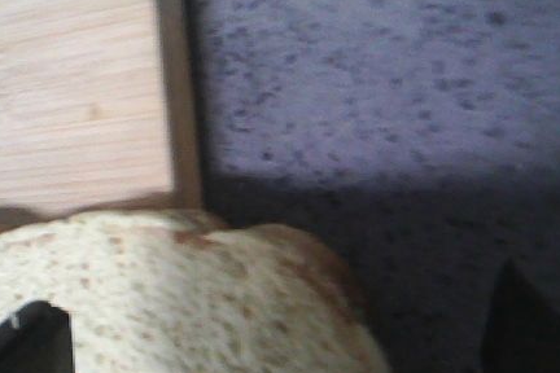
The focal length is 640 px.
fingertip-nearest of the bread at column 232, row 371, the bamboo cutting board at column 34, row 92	bread
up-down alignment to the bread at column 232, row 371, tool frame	down by 2.5 cm
